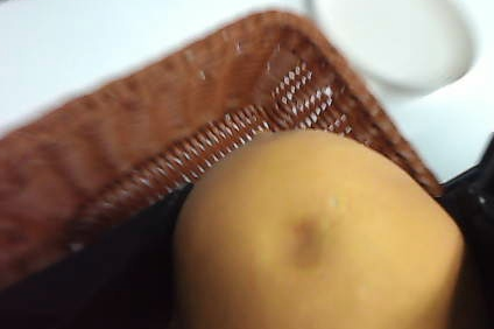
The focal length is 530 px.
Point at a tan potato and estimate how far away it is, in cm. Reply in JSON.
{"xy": [317, 251], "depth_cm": 8.9}
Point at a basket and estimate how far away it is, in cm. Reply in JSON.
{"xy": [96, 154], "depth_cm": 31.7}
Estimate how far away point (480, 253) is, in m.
0.115
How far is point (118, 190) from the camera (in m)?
0.344
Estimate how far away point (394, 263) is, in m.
0.091
